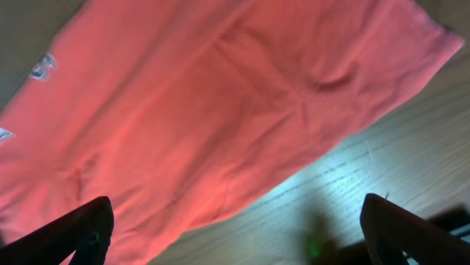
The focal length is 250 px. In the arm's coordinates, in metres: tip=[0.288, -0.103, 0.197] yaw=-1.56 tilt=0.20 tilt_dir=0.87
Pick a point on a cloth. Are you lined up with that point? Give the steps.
Cloth: pixel (217, 78)
Going straight down, the gripper lands at: (264, 100)
Error right in the picture ~ -0.055 m
Error up in the picture ~ 0.025 m
Picture right, in the arm's axes = (cos(yaw), sin(yaw)) = (cos(-1.56), sin(-1.56)) = (0.011, -1.000)
Picture up, in the arm's axes = (-sin(yaw), cos(yaw)) = (1.000, 0.011)
Move = error right * picture right + error up * picture up = -0.055 * (0.011, -1.000) + 0.025 * (1.000, 0.011) = (0.024, 0.055) m
New position = tip + move = (0.288, -0.103) + (0.024, 0.055) = (0.312, -0.048) m
Length of the move = sqrt(0.024**2 + 0.055**2) = 0.060 m
Lined up (within 0.02 m)? 0.060 >= 0.02, so no
